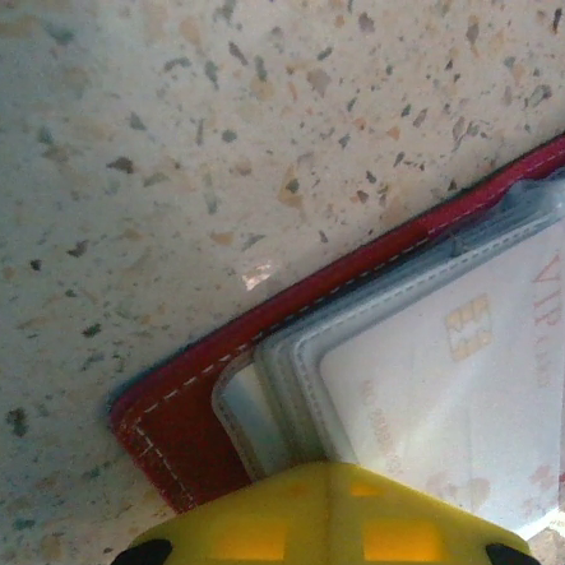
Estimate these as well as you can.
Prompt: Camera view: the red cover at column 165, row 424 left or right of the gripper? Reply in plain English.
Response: For alignment with the red cover at column 165, row 424, the direction of travel is left.

